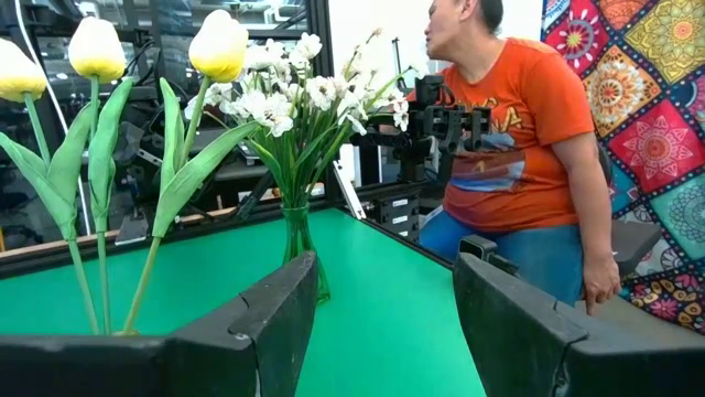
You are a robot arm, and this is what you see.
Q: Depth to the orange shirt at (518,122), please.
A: About 754 mm from the camera.
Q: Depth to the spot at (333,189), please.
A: About 820 mm from the camera.
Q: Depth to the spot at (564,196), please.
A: About 774 mm from the camera.
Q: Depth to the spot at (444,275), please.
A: About 514 mm from the camera.
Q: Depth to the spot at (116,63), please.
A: About 273 mm from the camera.
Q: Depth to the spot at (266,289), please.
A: About 78 mm from the camera.
